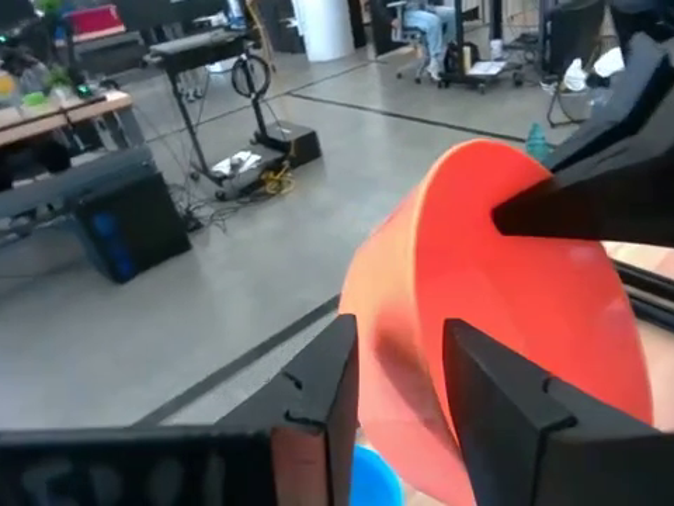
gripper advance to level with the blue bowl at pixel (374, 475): 0.229 m
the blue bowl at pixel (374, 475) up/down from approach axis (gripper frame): 0.278 m down
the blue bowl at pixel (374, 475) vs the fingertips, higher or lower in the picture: lower
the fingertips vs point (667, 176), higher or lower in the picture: lower
